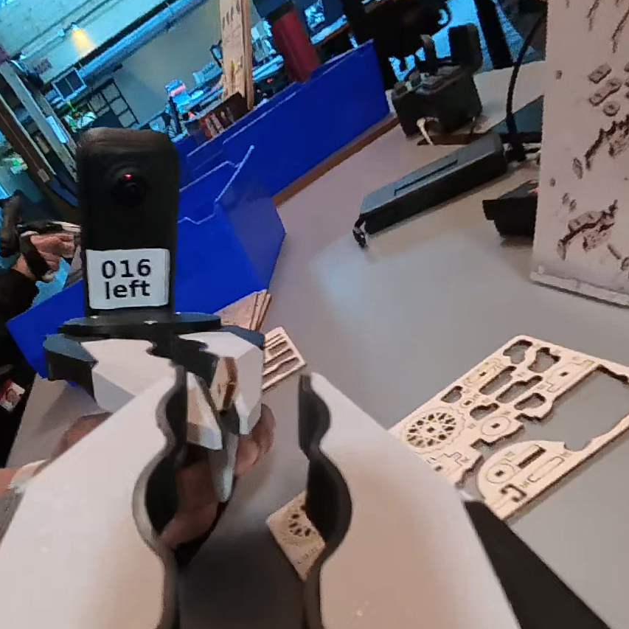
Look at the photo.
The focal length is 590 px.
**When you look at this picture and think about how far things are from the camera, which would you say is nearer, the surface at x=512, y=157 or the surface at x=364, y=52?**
It's the surface at x=512, y=157.

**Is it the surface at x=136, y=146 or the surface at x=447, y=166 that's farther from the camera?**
That would be the surface at x=447, y=166.

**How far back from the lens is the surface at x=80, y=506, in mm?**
Roughly 83 millimeters from the viewpoint.

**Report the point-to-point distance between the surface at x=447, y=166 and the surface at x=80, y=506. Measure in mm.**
That's roughly 542 millimeters.

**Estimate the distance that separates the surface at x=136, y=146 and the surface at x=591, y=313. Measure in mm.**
Looks like 234 millimeters.

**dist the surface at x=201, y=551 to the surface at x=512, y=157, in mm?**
424 millimeters

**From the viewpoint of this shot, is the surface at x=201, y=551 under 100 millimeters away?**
No

